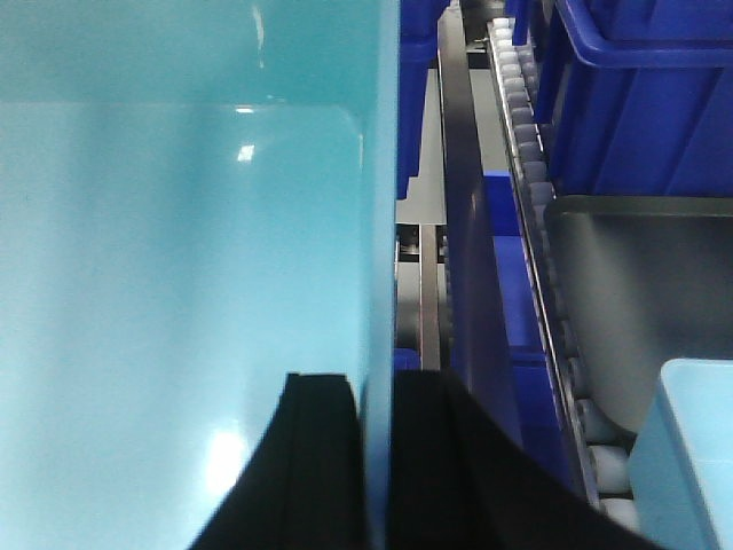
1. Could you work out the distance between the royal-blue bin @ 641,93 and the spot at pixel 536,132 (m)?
Measured point to point, the royal-blue bin @ 641,93 and the spot at pixel 536,132 are 0.155m apart.
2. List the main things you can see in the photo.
Light blue bins, dark blue bins, a grey bin, a roller track, dark gripper fingers
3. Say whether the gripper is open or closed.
Closed, or nearly so
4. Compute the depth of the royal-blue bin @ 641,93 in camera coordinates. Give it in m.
In this image, the depth of the royal-blue bin @ 641,93 is roughly 0.461m.
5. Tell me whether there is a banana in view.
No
